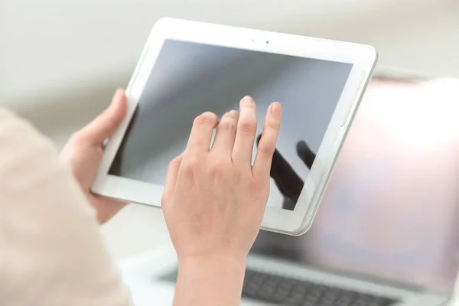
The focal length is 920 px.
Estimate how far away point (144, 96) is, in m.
0.976
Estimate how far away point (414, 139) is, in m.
0.956
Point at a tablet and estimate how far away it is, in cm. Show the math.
Position in the image: (218, 87)
Opposite edges: (122, 124), (360, 96)
Apparent size = √((360 - 122)² + (124 - 96)²) = 240 px
True size ≈ 24.5 cm
Distance from the camera = focal length · true size / apparent size = 920 · 24.5 / 240 = 93.9 cm
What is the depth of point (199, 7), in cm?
134.0
